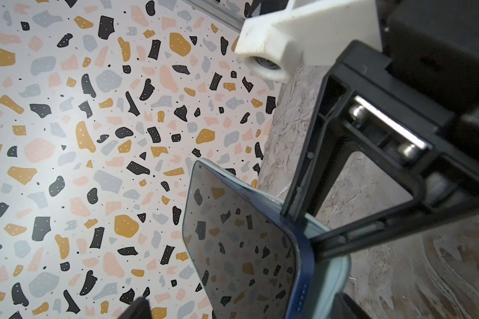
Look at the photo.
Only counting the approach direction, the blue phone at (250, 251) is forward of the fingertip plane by 2.8 cm.
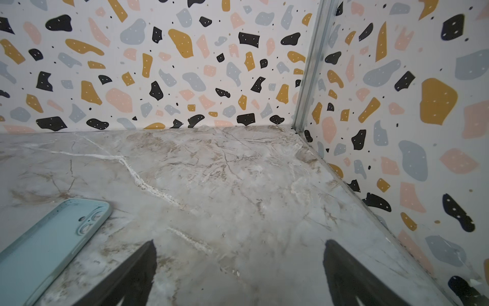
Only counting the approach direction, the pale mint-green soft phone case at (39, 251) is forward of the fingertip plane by 6.3 cm.
